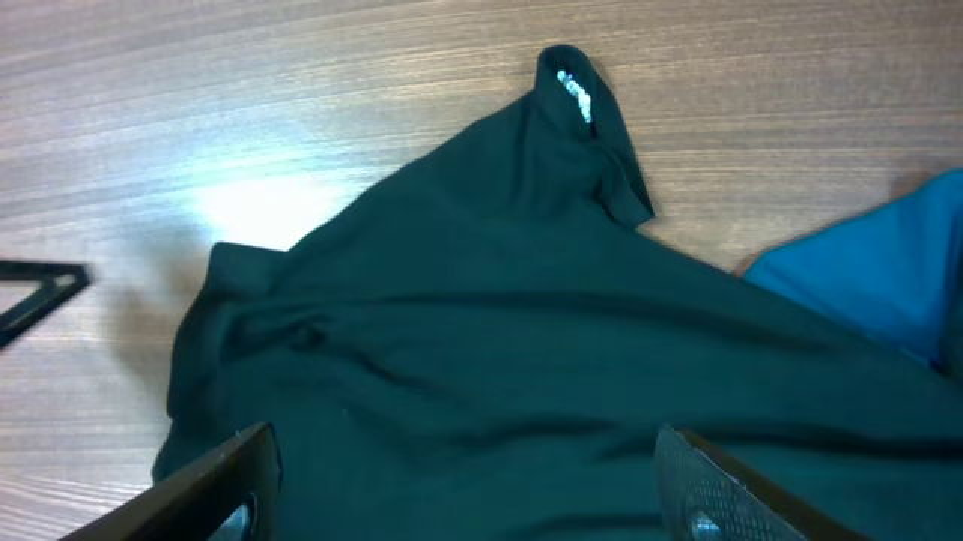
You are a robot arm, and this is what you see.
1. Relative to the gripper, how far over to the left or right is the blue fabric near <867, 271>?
Right 25.5 centimeters.
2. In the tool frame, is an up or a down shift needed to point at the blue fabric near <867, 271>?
Down.
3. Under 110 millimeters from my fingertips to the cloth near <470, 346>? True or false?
False.
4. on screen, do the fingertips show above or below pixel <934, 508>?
Above.
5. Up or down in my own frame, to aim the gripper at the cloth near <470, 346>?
Down.
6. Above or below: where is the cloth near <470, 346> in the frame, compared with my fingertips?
Above.
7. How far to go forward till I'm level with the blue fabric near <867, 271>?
21.8 centimeters.
